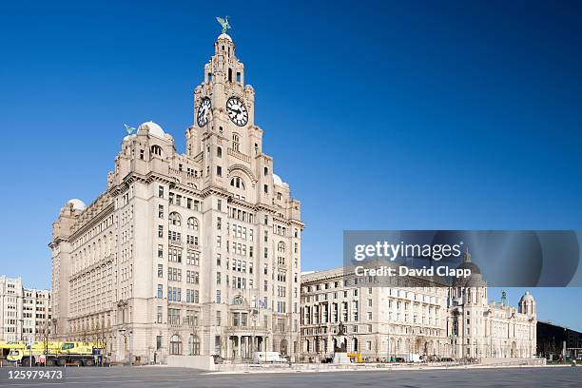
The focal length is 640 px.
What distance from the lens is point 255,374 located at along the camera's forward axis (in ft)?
220

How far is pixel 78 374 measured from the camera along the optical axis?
65188 mm

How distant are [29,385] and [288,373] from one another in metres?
34.0

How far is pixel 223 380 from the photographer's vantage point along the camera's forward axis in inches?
2074

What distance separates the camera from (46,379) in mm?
53219

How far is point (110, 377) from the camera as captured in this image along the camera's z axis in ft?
195

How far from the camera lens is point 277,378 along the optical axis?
5934 cm

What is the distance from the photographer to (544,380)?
62.2m

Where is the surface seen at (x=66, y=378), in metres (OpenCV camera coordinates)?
(-19.43, 15.98, 55.06)

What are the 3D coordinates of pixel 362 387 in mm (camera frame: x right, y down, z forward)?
(5278, 14225, 46844)

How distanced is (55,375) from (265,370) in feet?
81.8

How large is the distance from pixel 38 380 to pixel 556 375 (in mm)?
59666

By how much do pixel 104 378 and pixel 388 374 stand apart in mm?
32666

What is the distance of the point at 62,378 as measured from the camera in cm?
5478

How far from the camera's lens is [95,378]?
55.4 metres

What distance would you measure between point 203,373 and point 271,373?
25.6ft

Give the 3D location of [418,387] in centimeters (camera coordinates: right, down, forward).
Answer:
(967, 1463, 4819)

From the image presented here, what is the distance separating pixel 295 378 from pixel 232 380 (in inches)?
334
